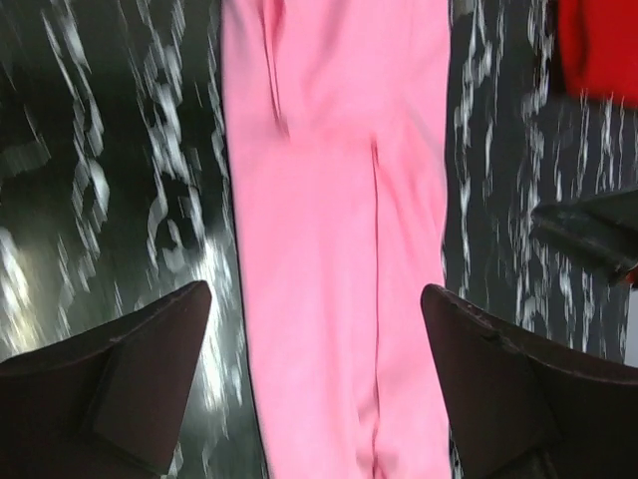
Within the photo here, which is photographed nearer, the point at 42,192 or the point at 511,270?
the point at 42,192

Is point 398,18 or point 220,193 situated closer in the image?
point 220,193

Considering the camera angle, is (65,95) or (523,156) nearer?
(65,95)

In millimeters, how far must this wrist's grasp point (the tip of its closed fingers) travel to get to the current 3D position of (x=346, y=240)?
236

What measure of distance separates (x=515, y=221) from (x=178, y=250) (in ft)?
1.34

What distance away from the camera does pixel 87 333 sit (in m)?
0.09

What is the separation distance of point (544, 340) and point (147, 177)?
0.953 feet

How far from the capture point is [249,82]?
0.32m

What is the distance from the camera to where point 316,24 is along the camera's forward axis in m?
0.34

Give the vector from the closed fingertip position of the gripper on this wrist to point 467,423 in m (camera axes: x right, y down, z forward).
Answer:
(0.042, 0.030, -0.044)

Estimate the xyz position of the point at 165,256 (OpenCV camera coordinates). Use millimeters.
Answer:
(-124, 11, 310)

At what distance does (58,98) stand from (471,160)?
0.40 metres

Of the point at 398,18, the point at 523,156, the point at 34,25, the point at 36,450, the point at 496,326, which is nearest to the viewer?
the point at 36,450

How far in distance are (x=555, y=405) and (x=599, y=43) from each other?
59.8 centimetres

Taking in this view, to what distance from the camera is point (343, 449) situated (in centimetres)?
40.0

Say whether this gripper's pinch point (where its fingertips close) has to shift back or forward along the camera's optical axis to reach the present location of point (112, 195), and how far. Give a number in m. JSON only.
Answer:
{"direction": "forward", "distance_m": 0.140}

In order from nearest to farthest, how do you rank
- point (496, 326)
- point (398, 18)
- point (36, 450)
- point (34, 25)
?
1. point (36, 450)
2. point (496, 326)
3. point (34, 25)
4. point (398, 18)

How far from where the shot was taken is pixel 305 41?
34.0 centimetres

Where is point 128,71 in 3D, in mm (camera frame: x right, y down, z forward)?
(-143, -128, 287)

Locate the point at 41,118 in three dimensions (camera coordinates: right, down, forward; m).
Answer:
(-0.193, -0.086, 0.266)

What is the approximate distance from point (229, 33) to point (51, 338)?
0.888 feet

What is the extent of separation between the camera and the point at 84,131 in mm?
278

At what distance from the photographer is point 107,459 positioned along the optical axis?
0.08 m

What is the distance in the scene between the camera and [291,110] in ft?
1.12

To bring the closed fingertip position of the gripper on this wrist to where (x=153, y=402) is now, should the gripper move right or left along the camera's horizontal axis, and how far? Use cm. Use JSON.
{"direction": "left", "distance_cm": 4.1}

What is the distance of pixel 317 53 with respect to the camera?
34.7 cm

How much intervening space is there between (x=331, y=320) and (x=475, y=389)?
0.939ft
